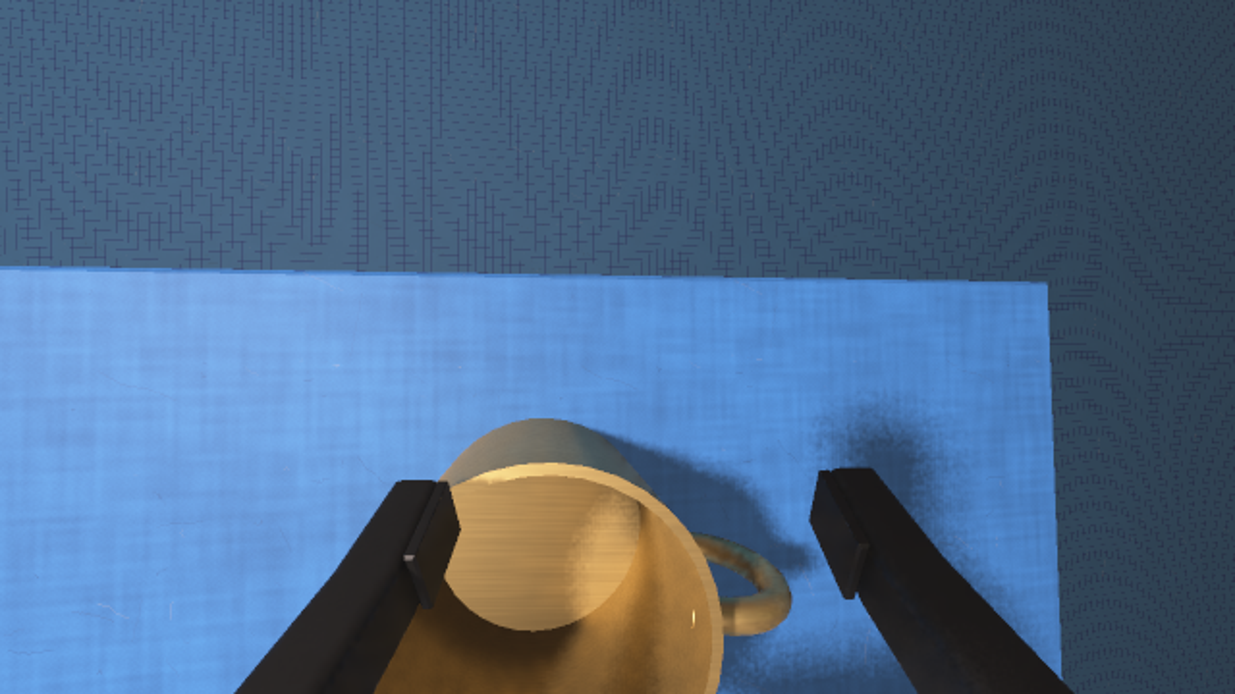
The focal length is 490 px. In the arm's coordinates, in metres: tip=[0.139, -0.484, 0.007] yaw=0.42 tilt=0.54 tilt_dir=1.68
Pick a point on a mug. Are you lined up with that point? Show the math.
Mug: pixel (576, 579)
Spot straight below the gripper: (619, 479)
Gap right in the image ≈ -0.007 m
Gap up in the image ≈ -0.064 m
Image right, in the arm's axes = (cos(yaw), sin(yaw)) = (cos(0.42), sin(0.42)) = (0.913, 0.408)
Image up, in the arm's axes = (-sin(yaw), cos(yaw)) = (-0.408, 0.913)
Move = gap right * image right + gap up * image up = -0.007 * (0.913, 0.408) + (-0.064) * (-0.408, 0.913) = (0.020, -0.061) m
New position = tip + move = (0.139, -0.484) + (0.020, -0.061) = (0.159, -0.545) m
Length of the move = sqrt(0.020^2 + (-0.061)^2) = 0.064 m
Lined up (within 0.02 m)? 0.064 >= 0.02, so no
